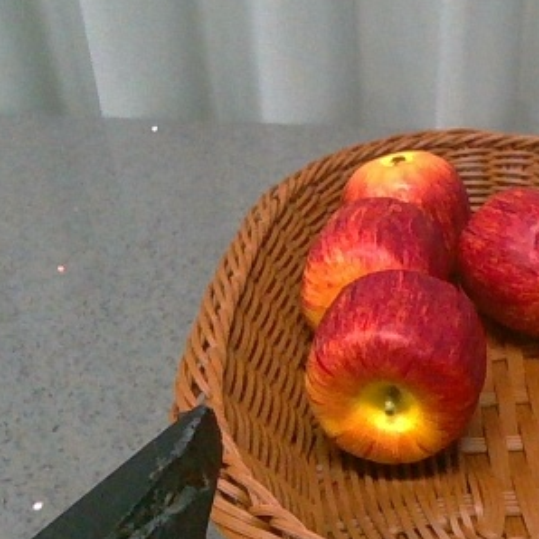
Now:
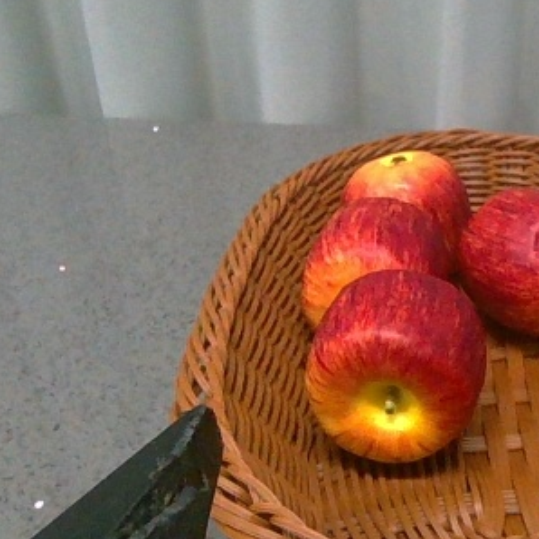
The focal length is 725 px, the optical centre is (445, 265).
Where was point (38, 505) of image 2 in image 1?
[37, 507]
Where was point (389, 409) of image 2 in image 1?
[389, 410]
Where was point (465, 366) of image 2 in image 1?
[466, 366]
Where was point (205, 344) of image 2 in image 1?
[204, 345]
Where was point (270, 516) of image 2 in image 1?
[269, 518]
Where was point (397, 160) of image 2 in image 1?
[396, 159]
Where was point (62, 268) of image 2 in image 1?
[61, 269]
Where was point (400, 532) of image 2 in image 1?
[400, 534]
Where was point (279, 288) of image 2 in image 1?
[278, 288]
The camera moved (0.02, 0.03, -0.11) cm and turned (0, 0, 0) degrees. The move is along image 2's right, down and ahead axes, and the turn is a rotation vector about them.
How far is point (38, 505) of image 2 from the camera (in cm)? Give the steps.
In image 1: (37, 507)
Lens distortion: too large to triangulate
Depth by eye ≈ 27.3 cm
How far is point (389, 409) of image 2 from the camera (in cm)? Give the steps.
In image 1: (389, 410)
Lens distortion: small
Corrected for the turn = (389, 410) rotated by (0, 0, 0) degrees = (389, 410)
Shift in y = 410 - 409 = 1 px, too small to triangulate
Depth by eye ≈ 25.5 cm
